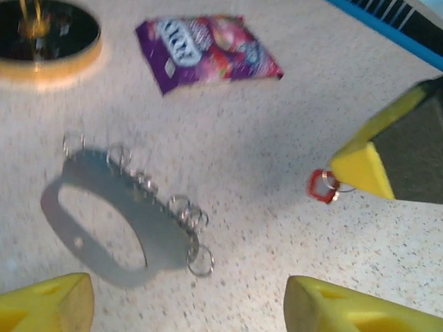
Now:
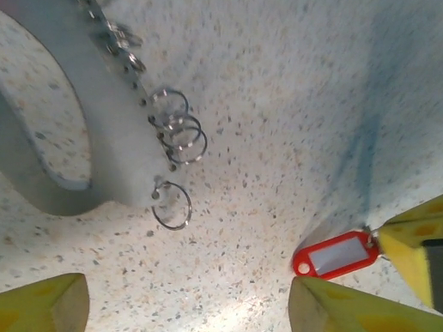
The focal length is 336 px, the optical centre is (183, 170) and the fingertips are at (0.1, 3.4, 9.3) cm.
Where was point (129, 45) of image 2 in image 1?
[144, 179]
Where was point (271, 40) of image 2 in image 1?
[226, 154]
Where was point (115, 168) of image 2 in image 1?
[158, 250]
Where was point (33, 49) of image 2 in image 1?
[93, 200]
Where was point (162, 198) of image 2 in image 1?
[193, 260]
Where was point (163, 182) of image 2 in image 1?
[190, 250]
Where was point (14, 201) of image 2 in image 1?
[103, 287]
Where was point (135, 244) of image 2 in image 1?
[185, 294]
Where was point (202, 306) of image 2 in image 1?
[247, 327]
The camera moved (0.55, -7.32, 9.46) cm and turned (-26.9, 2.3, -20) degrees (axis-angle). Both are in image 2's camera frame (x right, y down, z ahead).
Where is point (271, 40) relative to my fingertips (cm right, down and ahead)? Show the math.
In image 1: (226, 154)
Lens distortion: small
With the camera's turn undone = (226, 154) rotated by (26.9, -2.3, 20) degrees = (251, 0)
Parallax in y = 0 - 40 = -40 px
Pixels from centre = 0 - 170 = -170 px
Depth = (focal length * move down - pixels from centre * move ahead) / parallax = (336 * (-7.32) - (-170) * 9.46) / (-40) = (-2459.52 - (-1608.2)) / (-40) = -851.32 / (-40) = 21.3 cm
Right of the camera = (x - centre x) * depth / focal length = (271 - 183) * 21.3 / 336 = 5.6 cm
Down from the camera = (y - centre y) * depth / focal length = (40 - 170) * 21.3 / 336 = -8.2 cm
From the fingertips = (right, down, depth) - fingertips = (5.6, -8.2, 21.3) - (0.1, 3.4, 9.3) = (5.5, -11.6, 12.0) cm
If I closed now, would that point be between the fingertips? no
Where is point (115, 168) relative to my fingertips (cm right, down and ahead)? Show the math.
In image 1: (158, 250)
Lens distortion: small
With the camera's turn undone = (158, 250) rotated by (26.9, -2.3, 20) degrees = (146, 76)
Parallax in y = 76 - 168 = -92 px
Pixels from centre = 76 - 170 = -94 px
Depth = (focal length * move down - pixels from centre * move ahead) / parallax = (336 * (-7.32) - (-94) * 9.46) / (-92) = (-2459.52 - (-889.24)) / (-92) = -1570.28 / (-92) = 17.1 cm
Right of the camera = (x - centre x) * depth / focal length = (115 - 183) * 17.1 / 336 = -3.5 cm
Down from the camera = (y - centre y) * depth / focal length = (168 - 170) * 17.1 / 336 = -0.1 cm
From the fingertips = (right, down, depth) - fingertips = (-3.5, -0.1, 17.1) - (0.1, 3.4, 9.3) = (-3.6, -3.5, 7.8) cm
If I closed now, would that point be between the fingertips? no
